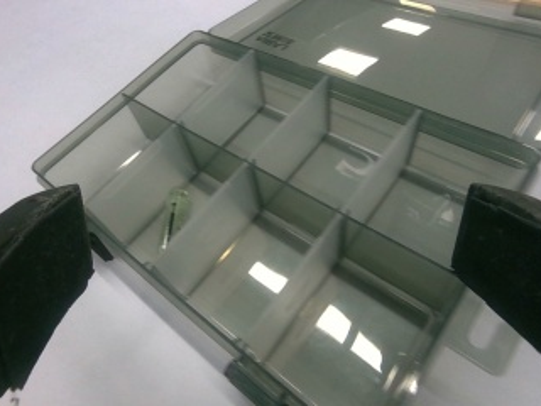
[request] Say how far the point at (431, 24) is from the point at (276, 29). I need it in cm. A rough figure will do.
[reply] 11 cm
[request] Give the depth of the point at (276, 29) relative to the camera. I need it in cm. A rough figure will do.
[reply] 29 cm
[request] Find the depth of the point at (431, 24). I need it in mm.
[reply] 262 mm
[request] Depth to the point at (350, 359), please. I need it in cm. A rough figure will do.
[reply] 15 cm
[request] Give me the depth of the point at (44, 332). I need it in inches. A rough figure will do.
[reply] 3 in
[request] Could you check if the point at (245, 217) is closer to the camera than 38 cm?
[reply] Yep
